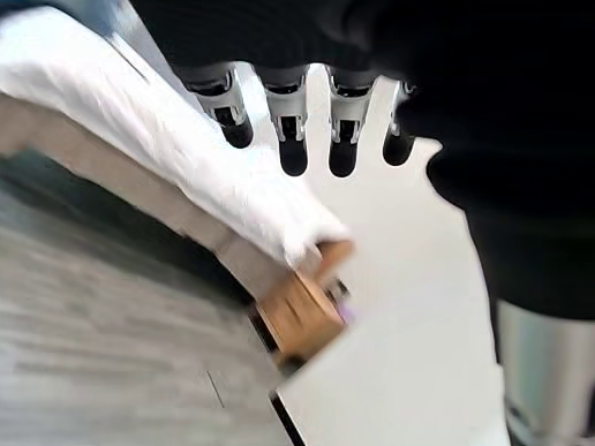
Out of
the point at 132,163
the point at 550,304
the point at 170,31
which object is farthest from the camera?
the point at 132,163

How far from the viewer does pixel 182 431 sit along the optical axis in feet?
3.557

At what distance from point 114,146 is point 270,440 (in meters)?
1.200

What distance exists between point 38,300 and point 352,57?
119.9 cm

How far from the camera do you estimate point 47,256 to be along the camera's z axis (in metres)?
1.178

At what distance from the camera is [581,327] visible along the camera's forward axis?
5.7 cm

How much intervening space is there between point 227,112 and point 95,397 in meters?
1.040

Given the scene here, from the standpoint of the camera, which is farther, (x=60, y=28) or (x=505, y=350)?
(x=60, y=28)

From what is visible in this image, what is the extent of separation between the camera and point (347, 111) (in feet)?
0.514

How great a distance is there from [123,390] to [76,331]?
0.208 meters

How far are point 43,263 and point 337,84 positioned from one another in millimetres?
1269

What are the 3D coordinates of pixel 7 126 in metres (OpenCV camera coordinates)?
(-0.753, -0.253, 1.014)

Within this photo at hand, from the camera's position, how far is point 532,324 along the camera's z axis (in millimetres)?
63

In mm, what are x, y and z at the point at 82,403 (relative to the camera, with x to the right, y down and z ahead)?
(-509, 433, 905)

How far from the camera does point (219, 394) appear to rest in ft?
4.437

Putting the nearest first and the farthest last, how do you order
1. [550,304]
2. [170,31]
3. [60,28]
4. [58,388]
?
[550,304] < [170,31] < [58,388] < [60,28]

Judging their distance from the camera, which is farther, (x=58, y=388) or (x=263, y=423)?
(x=263, y=423)

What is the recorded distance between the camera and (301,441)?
1396mm

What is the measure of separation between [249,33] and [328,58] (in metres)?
0.018

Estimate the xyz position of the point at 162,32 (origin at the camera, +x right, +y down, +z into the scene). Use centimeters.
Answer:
(-3.1, -4.5, 8.8)

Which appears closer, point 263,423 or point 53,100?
point 53,100

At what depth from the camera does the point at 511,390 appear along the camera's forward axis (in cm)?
7.6

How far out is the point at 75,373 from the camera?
0.951 meters
